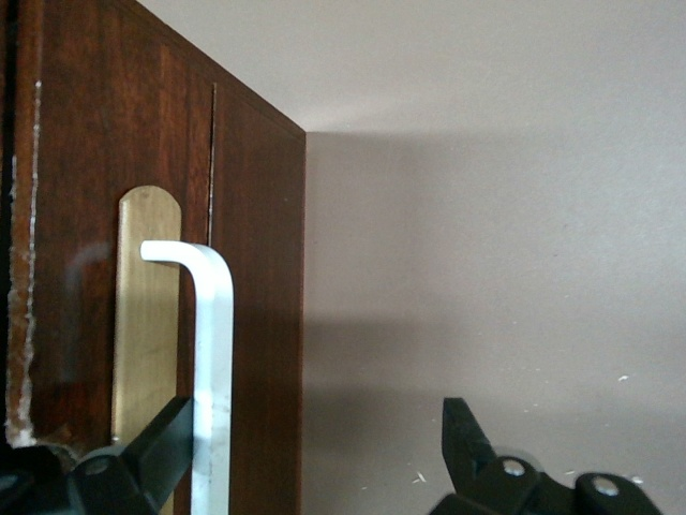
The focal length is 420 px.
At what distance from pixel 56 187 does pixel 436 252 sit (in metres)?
0.207

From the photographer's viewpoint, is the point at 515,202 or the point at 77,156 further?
the point at 515,202

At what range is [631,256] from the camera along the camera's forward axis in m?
0.234

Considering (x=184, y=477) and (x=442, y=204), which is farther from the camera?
(x=442, y=204)

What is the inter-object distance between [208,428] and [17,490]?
5.2cm

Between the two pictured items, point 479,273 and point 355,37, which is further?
point 355,37

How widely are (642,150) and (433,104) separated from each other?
0.124 meters

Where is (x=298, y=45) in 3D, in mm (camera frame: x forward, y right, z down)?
(304, -35, -159)

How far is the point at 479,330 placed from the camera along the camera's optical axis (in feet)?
0.851

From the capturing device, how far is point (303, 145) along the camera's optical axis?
29.5 cm

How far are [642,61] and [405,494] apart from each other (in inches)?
11.76

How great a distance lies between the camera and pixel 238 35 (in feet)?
1.055

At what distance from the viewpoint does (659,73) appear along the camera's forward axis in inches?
9.14

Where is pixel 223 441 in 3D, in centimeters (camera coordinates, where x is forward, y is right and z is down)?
(14.6, -4.3, 6.3)

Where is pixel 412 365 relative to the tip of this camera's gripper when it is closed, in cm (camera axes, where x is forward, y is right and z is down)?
(10.8, 5.3, 0.5)

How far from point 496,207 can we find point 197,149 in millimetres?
177

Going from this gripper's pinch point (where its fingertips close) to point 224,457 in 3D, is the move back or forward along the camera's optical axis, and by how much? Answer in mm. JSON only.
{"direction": "back", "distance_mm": 18}

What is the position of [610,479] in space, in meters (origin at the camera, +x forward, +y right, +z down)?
(0.098, 0.063, 0.052)

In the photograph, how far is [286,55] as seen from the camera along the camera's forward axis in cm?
30.7

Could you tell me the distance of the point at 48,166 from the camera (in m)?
0.121

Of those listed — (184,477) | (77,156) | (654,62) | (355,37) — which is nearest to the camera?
(77,156)

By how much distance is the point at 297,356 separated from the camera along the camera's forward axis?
0.287 m

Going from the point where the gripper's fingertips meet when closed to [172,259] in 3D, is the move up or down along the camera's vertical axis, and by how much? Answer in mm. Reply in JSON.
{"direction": "up", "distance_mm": 63}

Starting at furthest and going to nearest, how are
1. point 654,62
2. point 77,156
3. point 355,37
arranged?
point 355,37
point 654,62
point 77,156

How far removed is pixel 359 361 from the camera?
0.284 metres

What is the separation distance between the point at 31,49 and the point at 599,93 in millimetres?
271

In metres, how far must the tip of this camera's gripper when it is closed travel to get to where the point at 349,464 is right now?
0.143
